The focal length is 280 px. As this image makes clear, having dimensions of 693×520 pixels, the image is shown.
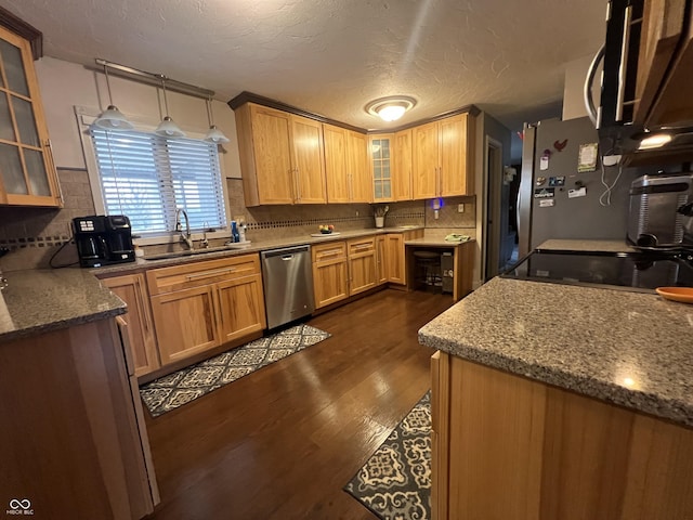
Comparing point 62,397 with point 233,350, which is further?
point 233,350

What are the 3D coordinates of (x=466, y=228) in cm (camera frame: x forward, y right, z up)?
(395, 168, 45)

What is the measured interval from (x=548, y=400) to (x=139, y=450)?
1407mm

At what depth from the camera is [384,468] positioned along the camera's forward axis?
1.29 m

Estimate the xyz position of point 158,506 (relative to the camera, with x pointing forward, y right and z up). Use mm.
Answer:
(1184, -792, -1039)

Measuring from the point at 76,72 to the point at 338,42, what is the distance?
196 cm

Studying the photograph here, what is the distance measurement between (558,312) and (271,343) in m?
2.32

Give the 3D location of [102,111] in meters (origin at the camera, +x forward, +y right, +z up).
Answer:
(2.20, -1.92, 1.17)

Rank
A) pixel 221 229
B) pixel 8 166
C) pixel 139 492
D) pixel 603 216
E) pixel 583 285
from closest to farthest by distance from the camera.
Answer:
pixel 583 285 → pixel 139 492 → pixel 8 166 → pixel 603 216 → pixel 221 229

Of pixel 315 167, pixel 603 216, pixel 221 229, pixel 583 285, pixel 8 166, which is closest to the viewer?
pixel 583 285

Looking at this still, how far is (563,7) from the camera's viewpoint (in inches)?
69.3

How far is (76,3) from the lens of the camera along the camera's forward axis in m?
1.53

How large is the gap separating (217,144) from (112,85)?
0.85 meters

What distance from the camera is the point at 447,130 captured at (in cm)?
360

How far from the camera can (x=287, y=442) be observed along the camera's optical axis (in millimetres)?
1463

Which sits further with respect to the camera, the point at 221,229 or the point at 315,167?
the point at 315,167

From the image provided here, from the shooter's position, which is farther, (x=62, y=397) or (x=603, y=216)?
(x=603, y=216)

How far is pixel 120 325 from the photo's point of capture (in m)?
1.08

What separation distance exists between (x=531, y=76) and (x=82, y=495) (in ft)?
13.4

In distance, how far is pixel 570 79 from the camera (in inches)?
98.0

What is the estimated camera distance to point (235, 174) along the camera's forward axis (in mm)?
3000

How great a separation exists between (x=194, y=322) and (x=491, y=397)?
221cm

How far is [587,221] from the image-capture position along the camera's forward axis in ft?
7.08
